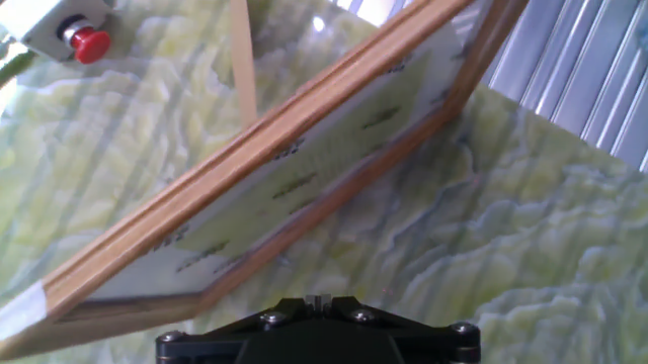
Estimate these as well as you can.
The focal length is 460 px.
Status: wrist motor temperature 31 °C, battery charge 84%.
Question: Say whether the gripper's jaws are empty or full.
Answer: Empty

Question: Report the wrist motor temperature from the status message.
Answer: 31 °C

Question: Estimate the real-world distance between the spot at <241, 61> and pixel <503, 80>. No need to be exact.
Answer: 282 millimetres

Question: Please determine how far apart the button at <90, 42> and the spot at <273, 152> are. No need to be exact.
Answer: 268 millimetres

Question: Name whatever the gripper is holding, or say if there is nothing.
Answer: Nothing

Question: Between the spot at <273, 152> and the button at <90, 42>, which is further from where the shot was taken?
Answer: the button

Question: The spot at <241, 61> closer than 200 millimetres to the lens?
Answer: no

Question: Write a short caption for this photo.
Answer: Wooden frame on a marbled surface

